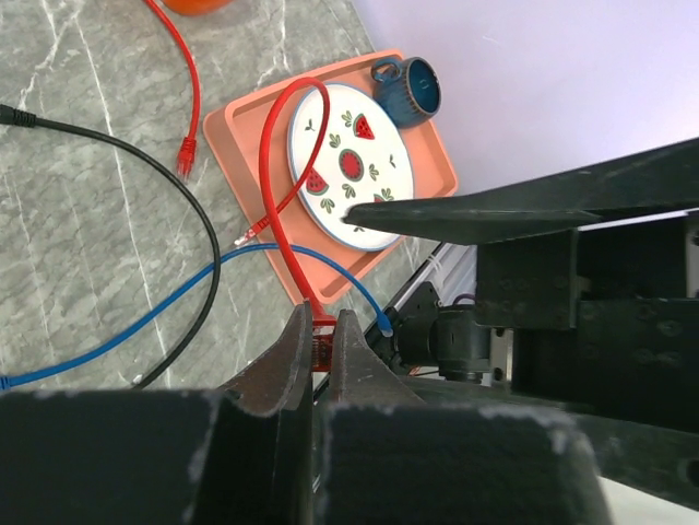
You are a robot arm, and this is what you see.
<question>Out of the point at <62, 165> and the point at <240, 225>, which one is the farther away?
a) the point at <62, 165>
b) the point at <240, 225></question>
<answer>b)</answer>
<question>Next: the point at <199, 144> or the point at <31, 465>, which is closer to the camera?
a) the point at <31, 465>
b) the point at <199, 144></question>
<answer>a)</answer>
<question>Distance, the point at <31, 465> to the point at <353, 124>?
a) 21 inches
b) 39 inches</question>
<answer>a)</answer>
